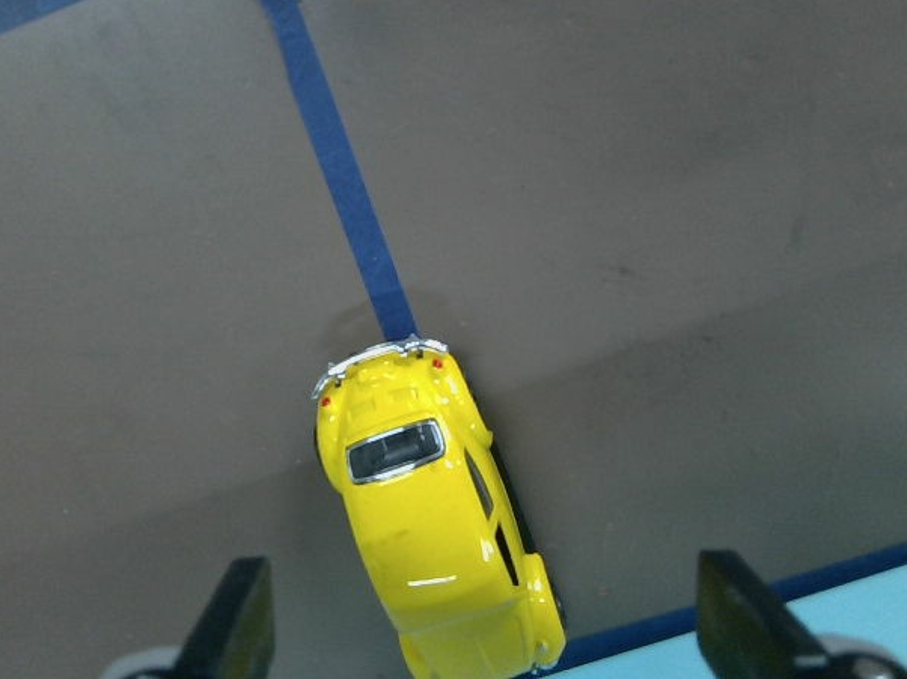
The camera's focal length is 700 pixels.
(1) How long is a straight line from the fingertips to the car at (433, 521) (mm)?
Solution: Roughly 23 millimetres
